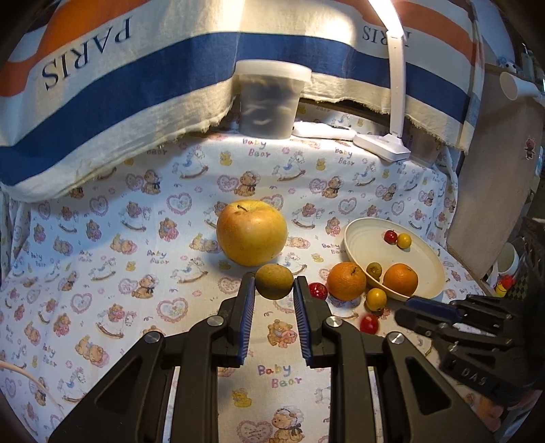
Operator: From this photo, how wide is the big yellow apple?
1) 2.6 centimeters
2) 8.5 centimeters
3) 15.4 centimeters
4) 4.7 centimeters
Robot: 2
Operator: Which lies at a shorter distance from the camera: the small greenish-brown round fruit near column 273, row 279 or the orange near column 347, row 280?
1) the orange
2) the small greenish-brown round fruit
Robot: 2
